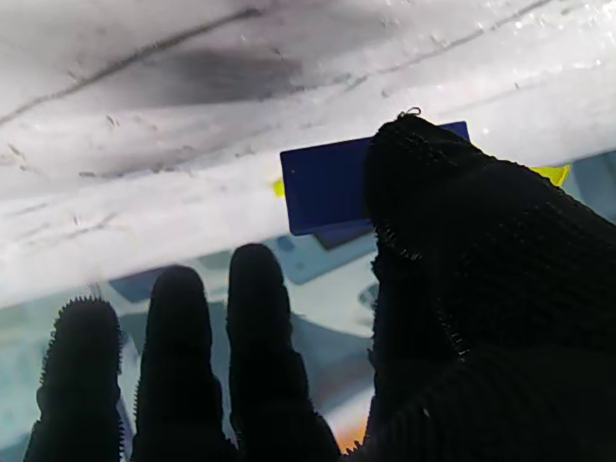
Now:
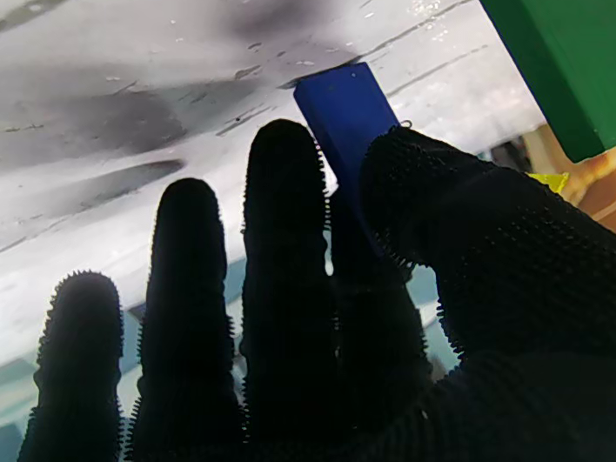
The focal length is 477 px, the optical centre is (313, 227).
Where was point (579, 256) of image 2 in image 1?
on the gripper
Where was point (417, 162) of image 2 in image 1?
on the gripper
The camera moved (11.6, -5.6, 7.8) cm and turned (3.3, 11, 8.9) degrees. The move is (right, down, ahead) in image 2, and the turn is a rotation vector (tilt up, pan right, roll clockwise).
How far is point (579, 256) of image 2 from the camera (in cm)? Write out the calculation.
Same point in image 1: it moves with the camera, so can't triangulate
Depth by eye ≈ 6.3 cm
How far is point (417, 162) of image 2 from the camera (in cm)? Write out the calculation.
Same point in image 1: it moves with the camera, so can't triangulate
Depth by eye ≈ 8.9 cm
